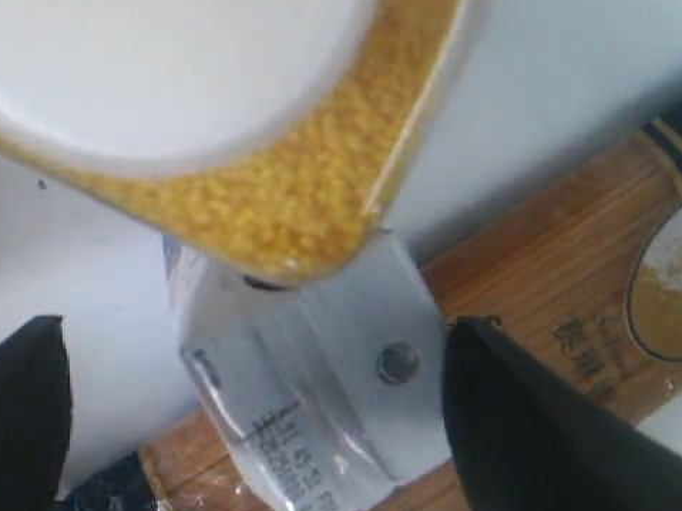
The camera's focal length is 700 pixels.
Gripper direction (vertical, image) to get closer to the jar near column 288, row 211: up.
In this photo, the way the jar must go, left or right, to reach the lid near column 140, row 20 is left.
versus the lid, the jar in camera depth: farther
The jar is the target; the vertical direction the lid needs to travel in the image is down.
